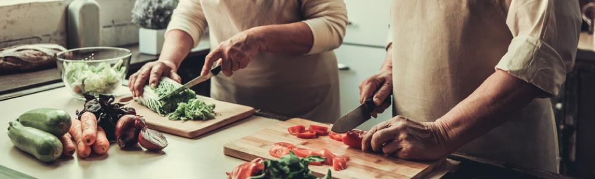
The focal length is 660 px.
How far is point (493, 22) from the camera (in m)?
1.681
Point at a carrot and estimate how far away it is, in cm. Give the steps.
Position in the image: (79, 139)
Endpoints: (72, 119), (85, 157)
Size in pixels = √((85 - 72)² + (157 - 119)²) = 40 px
True size ≈ 10.1 cm
Depth = focal length × true size / size in pixels = 660 × 10.1 / 40 = 166.7 cm
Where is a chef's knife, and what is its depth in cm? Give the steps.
Position in the image: (194, 82)
Endpoints: (159, 99), (221, 68)
Size in pixels = √((221 - 159)² + (99 - 68)²) = 69 px
True size ≈ 21.3 cm
Depth = focal length × true size / size in pixels = 660 × 21.3 / 69 = 203.7 cm
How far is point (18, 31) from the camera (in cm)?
274.9
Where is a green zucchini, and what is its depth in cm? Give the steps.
Position in the image: (35, 141)
Endpoints: (8, 128), (60, 154)
Size in pixels = √((60 - 8)² + (154 - 128)²) = 58 px
True size ≈ 14.2 cm
Depth = focal length × true size / size in pixels = 660 × 14.2 / 58 = 161.6 cm
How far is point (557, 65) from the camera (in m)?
1.547
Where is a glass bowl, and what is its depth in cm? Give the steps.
Position in the image: (93, 70)
Endpoints: (60, 73), (130, 64)
Size in pixels = √((130 - 60)² + (73 - 64)²) = 71 px
True size ≈ 22.7 cm
Depth = focal length × true size / size in pixels = 660 × 22.7 / 71 = 211.0 cm
